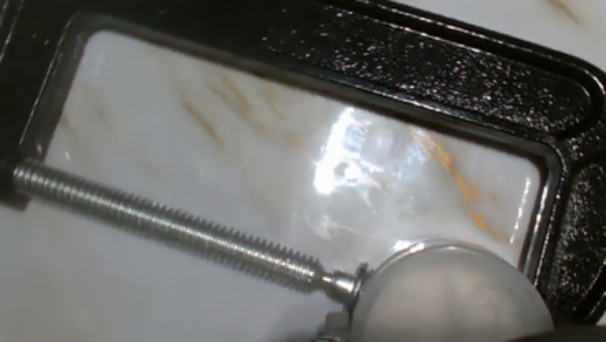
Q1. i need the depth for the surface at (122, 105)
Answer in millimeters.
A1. 289 millimeters

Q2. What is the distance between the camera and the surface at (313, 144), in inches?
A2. 11.1 inches

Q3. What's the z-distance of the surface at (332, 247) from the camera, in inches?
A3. 10.9 inches

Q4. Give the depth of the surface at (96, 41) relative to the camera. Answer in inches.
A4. 11.5 inches

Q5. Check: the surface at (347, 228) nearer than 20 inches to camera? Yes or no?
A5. yes

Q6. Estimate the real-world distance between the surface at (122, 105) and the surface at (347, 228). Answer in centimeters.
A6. 11.7 centimeters

